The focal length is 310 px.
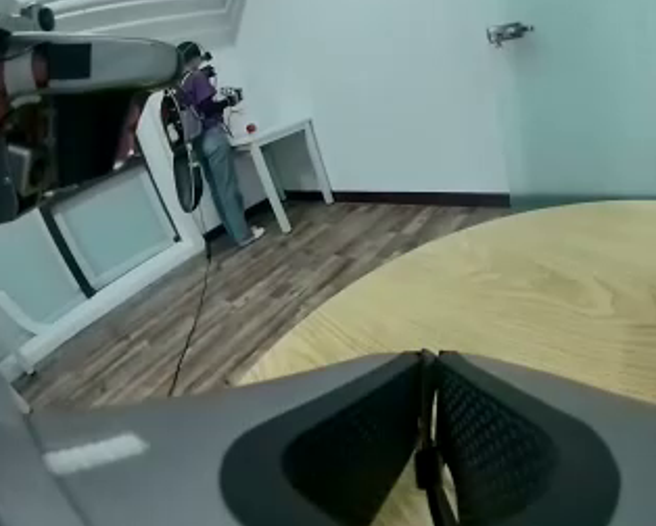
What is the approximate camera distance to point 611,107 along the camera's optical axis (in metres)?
0.900

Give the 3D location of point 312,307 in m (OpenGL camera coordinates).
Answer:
(-0.079, -0.219, -1.603)

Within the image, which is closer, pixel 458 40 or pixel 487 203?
pixel 458 40

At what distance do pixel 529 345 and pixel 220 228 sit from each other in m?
2.938

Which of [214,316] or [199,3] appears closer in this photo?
[214,316]

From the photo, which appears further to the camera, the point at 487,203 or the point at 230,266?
the point at 230,266

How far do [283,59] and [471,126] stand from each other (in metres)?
1.569

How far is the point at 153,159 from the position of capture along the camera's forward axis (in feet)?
8.076

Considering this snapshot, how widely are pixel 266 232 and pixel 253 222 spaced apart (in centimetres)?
35.8

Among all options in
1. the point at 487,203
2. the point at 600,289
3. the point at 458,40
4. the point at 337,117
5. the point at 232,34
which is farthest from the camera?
the point at 232,34

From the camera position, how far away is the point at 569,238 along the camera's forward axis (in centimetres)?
24.2

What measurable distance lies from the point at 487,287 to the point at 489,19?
59.97 inches

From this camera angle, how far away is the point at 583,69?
893mm

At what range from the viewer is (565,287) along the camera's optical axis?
0.666ft

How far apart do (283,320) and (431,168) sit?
1.232m

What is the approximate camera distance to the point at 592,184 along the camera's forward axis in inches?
45.62

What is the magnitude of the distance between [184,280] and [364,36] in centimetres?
207.8

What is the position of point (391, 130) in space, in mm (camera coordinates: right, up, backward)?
(378, 842, -1866)

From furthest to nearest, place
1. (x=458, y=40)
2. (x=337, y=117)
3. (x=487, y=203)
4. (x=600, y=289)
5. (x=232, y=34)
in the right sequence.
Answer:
(x=232, y=34)
(x=337, y=117)
(x=487, y=203)
(x=458, y=40)
(x=600, y=289)

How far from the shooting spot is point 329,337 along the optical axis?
281 mm

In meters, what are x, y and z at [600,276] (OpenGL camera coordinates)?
(0.211, -0.021, -0.191)

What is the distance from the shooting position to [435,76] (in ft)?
4.760

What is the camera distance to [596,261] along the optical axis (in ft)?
0.669
